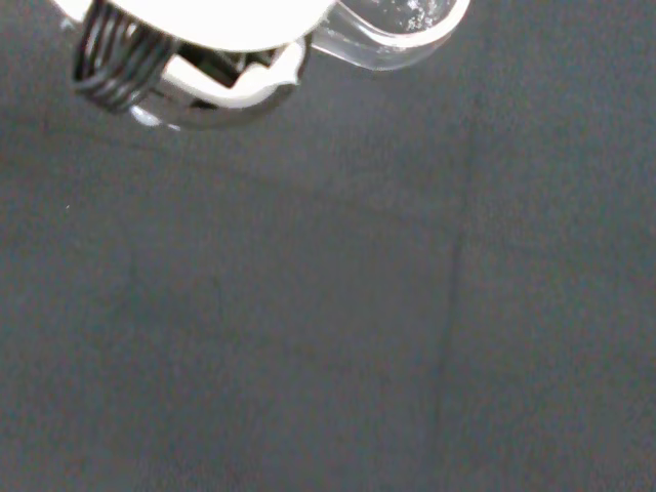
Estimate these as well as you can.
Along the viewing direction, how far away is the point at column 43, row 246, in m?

~0.226 m

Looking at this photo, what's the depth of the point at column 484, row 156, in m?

~0.279 m

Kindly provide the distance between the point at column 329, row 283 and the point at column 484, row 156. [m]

~0.094 m

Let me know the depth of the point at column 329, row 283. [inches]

~9.6 in

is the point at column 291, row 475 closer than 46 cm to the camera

yes

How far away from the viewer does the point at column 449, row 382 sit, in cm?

~23.9 cm

